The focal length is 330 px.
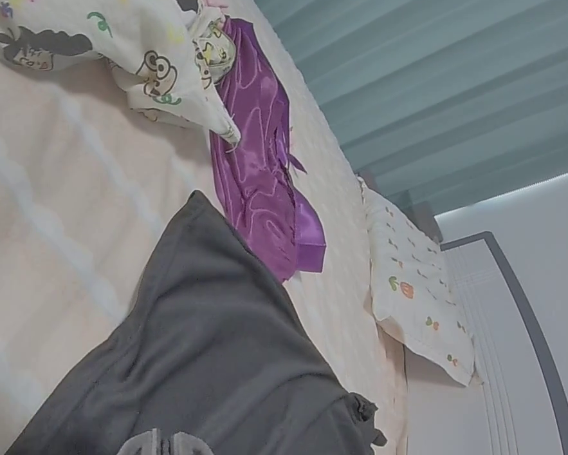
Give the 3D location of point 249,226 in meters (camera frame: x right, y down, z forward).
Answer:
(-0.034, -0.001, 0.343)

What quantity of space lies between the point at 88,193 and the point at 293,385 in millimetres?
285

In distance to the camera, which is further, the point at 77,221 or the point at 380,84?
the point at 380,84

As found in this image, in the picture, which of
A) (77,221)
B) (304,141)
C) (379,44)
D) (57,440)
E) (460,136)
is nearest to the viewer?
(57,440)

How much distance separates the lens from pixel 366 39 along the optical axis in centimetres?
141.0

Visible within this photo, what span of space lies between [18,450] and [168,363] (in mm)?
108

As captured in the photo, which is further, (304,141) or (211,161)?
(304,141)

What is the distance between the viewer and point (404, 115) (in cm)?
156.7

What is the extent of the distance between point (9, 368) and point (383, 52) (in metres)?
1.656

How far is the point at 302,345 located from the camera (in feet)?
1.242

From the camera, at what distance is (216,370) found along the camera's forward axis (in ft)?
0.791

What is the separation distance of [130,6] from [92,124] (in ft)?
0.289

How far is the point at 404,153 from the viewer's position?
5.475 feet

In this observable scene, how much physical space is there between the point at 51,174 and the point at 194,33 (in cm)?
23.0

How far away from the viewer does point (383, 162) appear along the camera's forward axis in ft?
5.626

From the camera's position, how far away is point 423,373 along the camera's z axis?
3.130ft

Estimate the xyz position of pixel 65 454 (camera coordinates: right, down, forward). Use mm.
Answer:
(-97, 110, 113)

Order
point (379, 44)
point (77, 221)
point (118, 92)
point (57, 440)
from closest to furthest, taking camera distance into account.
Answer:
point (57, 440) < point (77, 221) < point (118, 92) < point (379, 44)

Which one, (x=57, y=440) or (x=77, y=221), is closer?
(x=57, y=440)

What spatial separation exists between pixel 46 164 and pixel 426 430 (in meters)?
0.988

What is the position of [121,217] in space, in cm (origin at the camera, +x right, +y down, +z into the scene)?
(-11.0, -0.9, 21.2)

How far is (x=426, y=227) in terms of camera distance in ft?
5.051

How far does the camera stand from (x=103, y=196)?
0.203 meters
